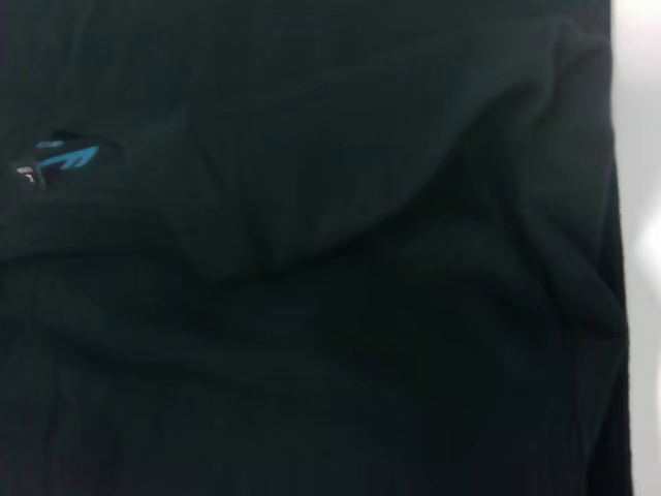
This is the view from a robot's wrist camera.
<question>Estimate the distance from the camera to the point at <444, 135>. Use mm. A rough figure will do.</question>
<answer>246</answer>
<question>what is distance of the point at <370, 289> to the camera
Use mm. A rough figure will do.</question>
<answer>236</answer>
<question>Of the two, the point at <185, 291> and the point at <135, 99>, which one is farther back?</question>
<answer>point at <135, 99></answer>
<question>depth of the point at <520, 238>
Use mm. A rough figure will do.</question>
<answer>223</answer>
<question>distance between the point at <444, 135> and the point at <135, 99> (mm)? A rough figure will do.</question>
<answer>160</answer>
